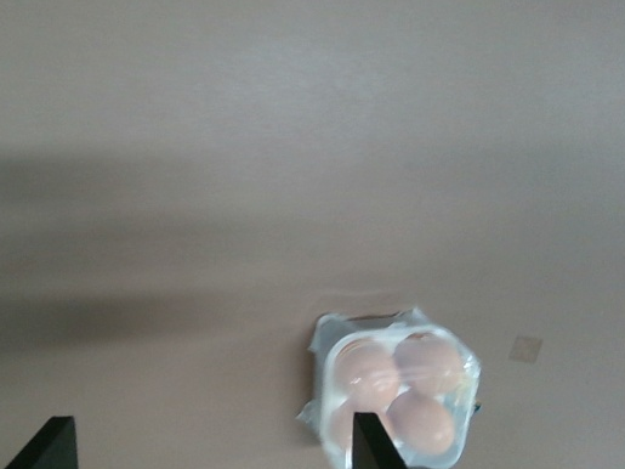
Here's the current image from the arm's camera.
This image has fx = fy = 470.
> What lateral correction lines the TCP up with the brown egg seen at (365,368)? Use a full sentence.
Centering the tool tip on the brown egg seen at (365,368) calls for a sideways translation of 8.9 cm right.
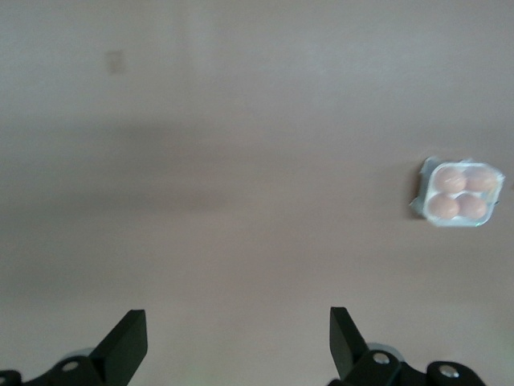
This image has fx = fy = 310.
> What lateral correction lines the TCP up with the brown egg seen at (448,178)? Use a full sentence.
Centering the tool tip on the brown egg seen at (448,178) calls for a sideways translation of 30.2 cm right.
